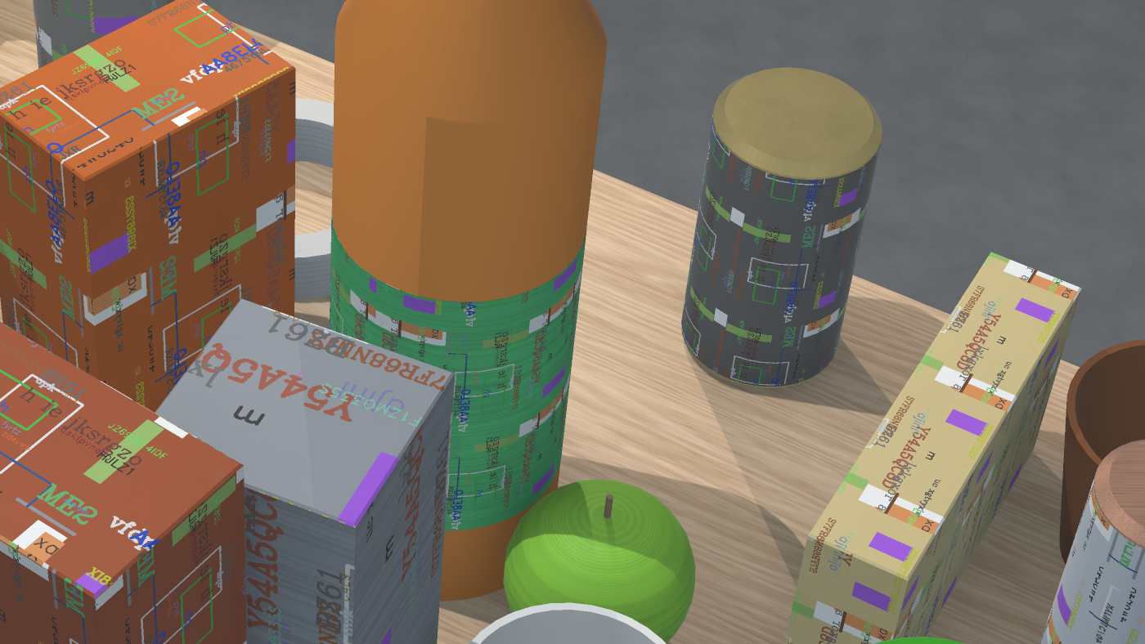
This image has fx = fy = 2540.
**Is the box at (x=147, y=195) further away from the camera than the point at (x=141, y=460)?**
Yes

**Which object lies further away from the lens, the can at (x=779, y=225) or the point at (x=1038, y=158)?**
The point at (x=1038, y=158)

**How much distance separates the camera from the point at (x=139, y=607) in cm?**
Approx. 68.5 cm

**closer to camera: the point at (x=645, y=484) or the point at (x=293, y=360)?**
The point at (x=293, y=360)

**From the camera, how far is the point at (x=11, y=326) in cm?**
Approx. 96.9 cm

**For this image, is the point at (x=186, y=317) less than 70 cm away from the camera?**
No

